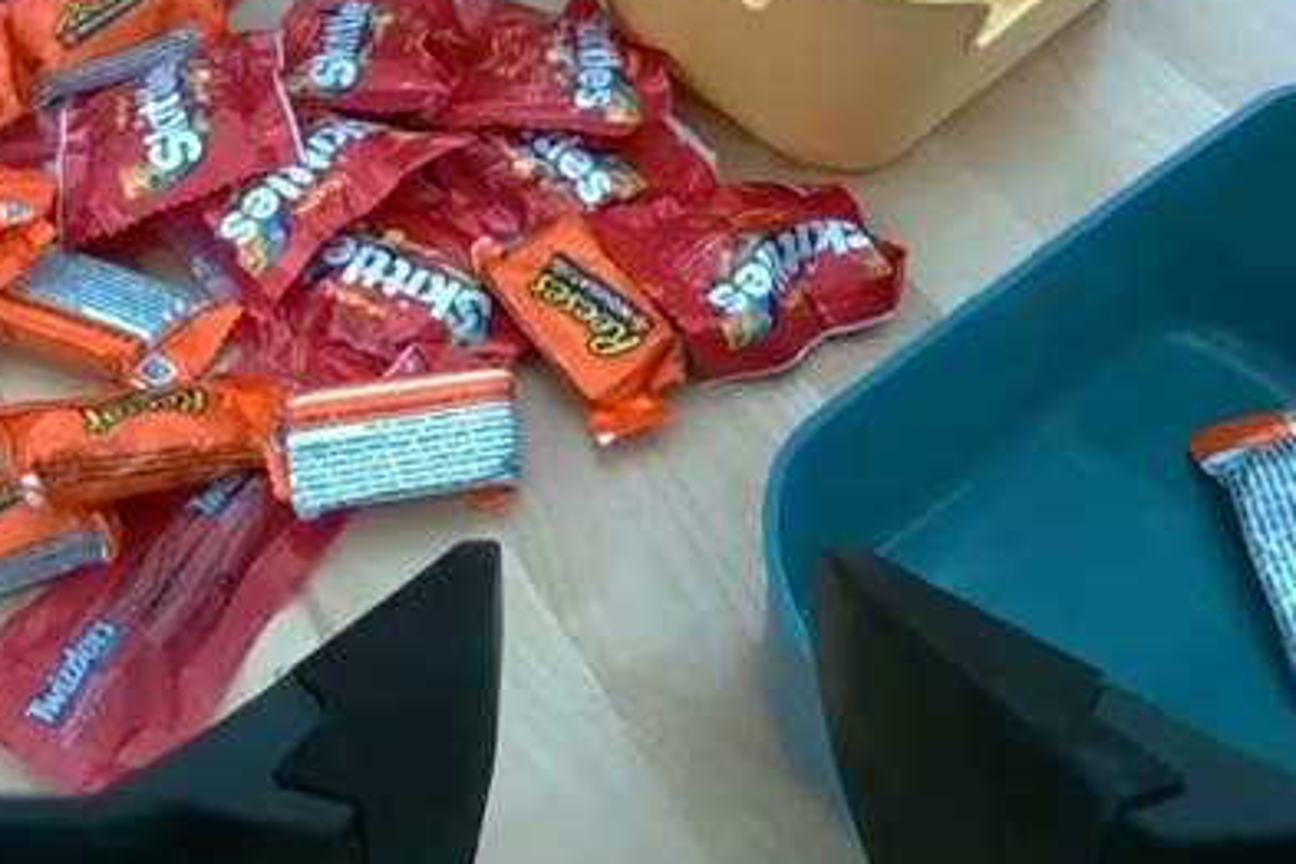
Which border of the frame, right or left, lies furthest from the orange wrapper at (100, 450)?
right
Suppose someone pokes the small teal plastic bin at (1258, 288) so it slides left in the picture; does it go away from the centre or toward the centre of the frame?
toward the centre
